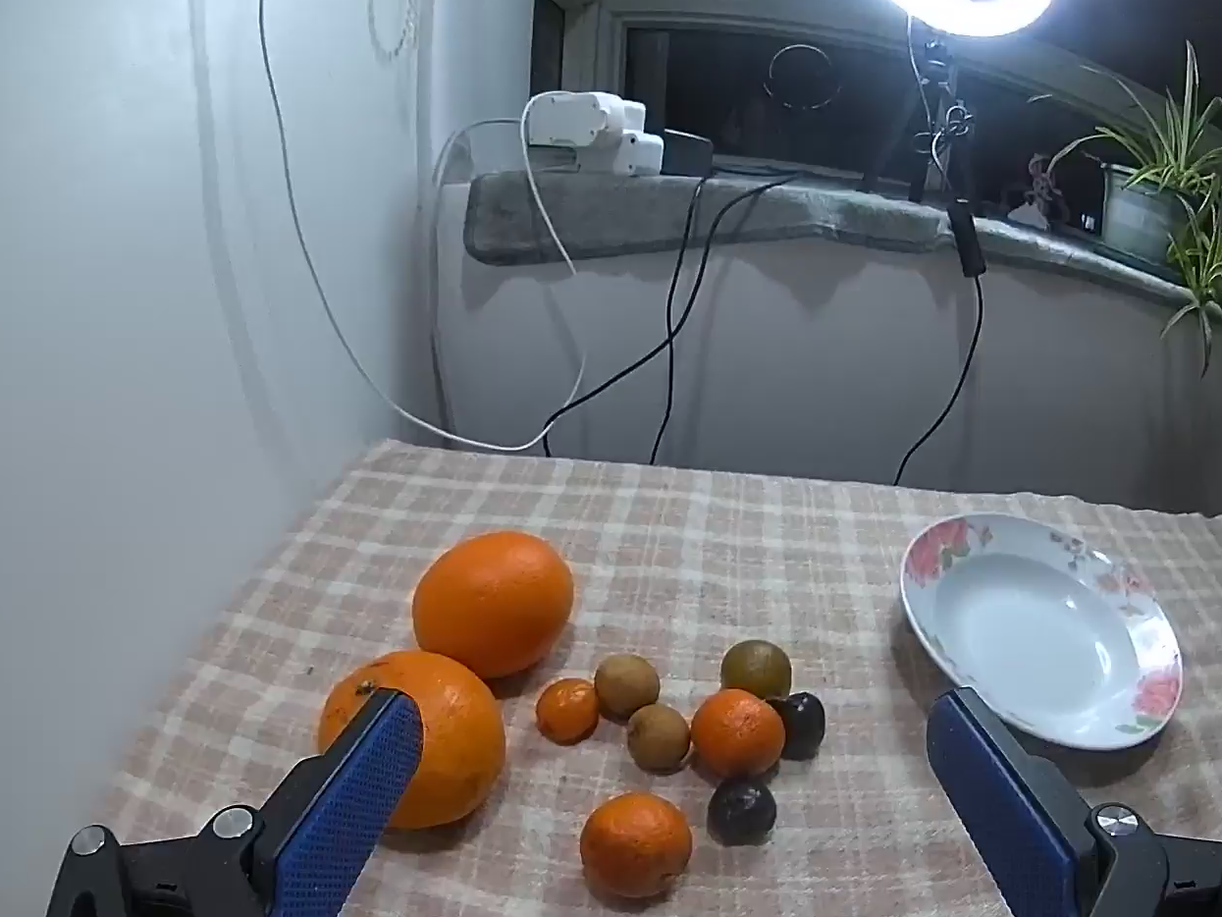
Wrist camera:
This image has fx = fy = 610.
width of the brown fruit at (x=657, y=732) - 0.025 m
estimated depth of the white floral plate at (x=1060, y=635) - 0.293 m
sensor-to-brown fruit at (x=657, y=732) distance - 0.229 m
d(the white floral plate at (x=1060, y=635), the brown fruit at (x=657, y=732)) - 0.238 m
